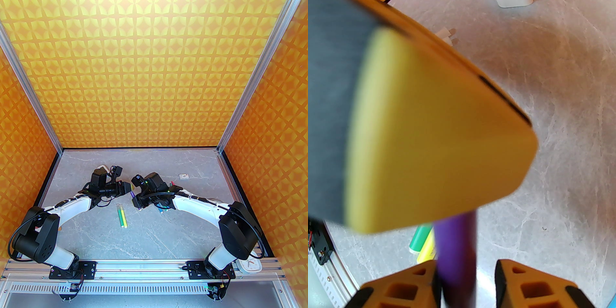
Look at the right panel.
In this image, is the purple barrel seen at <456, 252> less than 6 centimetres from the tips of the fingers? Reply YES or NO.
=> YES
